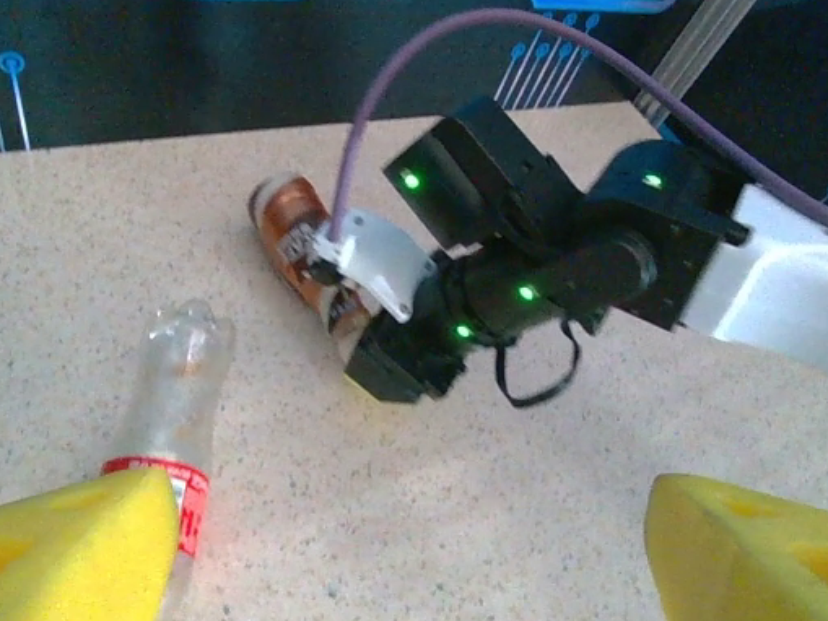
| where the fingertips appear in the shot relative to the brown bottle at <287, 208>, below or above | below |
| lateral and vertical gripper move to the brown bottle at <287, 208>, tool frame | left by 3.8 inches, then down by 4.2 inches |
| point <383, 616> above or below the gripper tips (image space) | below |
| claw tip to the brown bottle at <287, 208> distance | 16.5 inches |
